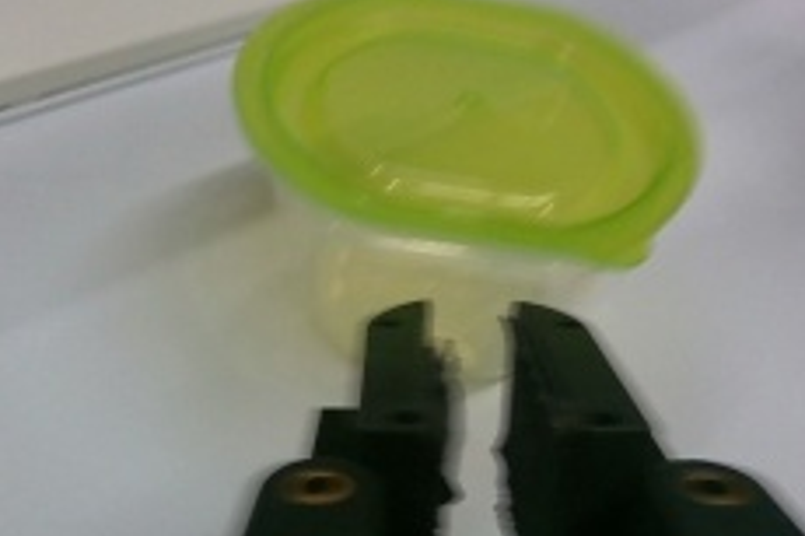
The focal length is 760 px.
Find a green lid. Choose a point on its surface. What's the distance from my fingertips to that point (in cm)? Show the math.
Where the fingertips would meet: pixel (464, 394), depth ~ 11.4 cm
Green lid: pixel (453, 113), depth ~ 17.4 cm
Ahead = object depth - fingertip depth = 17.4 - 11.4 = 6.0 cm
Right of the fingertips ~ 0.3 cm
Down from the fingertips ~ -6.0 cm
Total distance = sqrt(ahead**2 + right**2 + down**2) = sqrt(6.0**2 + 0.3**2 + (-6.0)**2) = 8.5 cm
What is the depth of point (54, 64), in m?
0.243
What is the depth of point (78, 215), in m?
0.219
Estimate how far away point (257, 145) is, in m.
0.150
